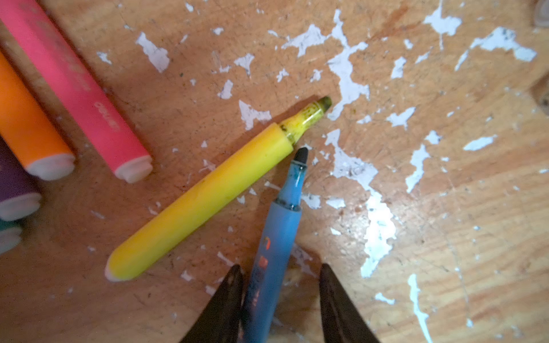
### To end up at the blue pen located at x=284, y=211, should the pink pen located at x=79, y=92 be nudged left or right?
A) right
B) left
A

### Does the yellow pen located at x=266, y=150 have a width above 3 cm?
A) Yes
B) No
B

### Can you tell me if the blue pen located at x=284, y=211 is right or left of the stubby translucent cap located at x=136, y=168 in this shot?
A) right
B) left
A

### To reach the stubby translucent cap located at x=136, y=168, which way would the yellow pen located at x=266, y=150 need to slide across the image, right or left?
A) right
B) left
B

